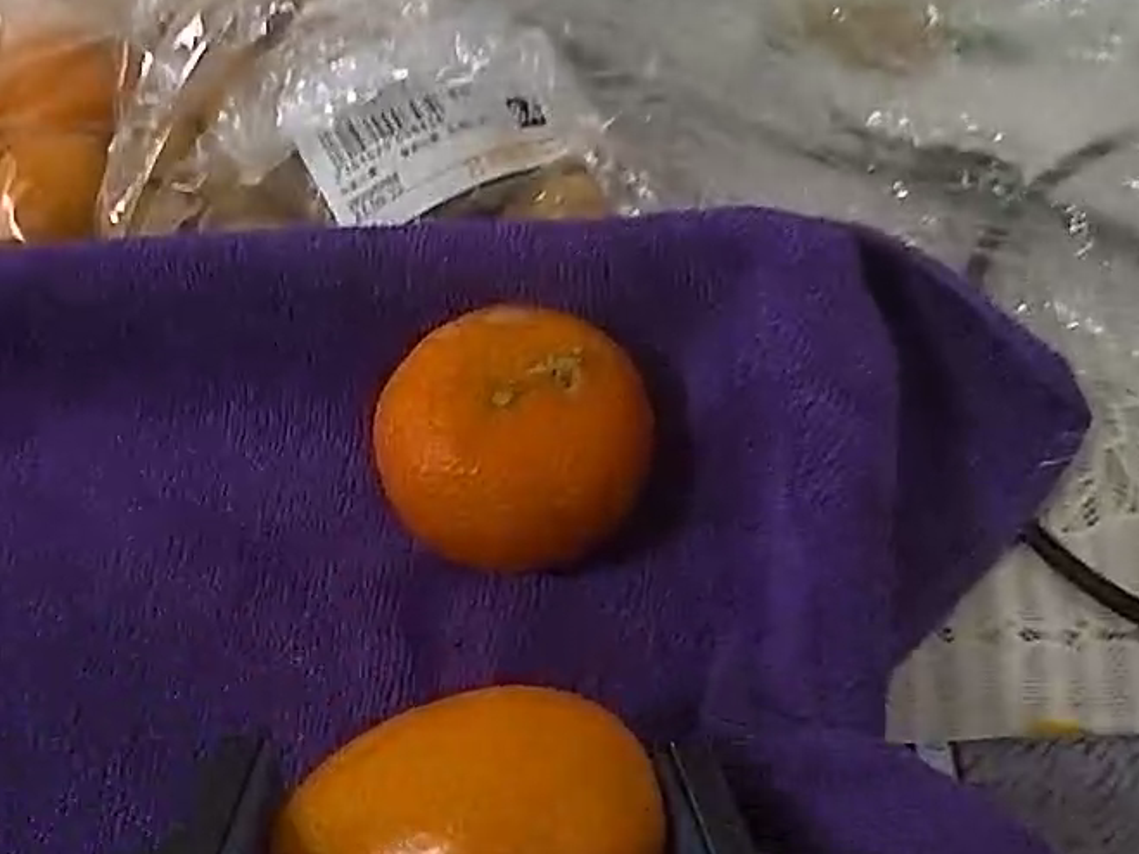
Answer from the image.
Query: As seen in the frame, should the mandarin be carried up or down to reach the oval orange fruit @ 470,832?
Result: down
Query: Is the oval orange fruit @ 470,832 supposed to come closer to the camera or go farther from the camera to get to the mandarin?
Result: farther
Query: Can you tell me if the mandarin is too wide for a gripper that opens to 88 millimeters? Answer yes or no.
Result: no
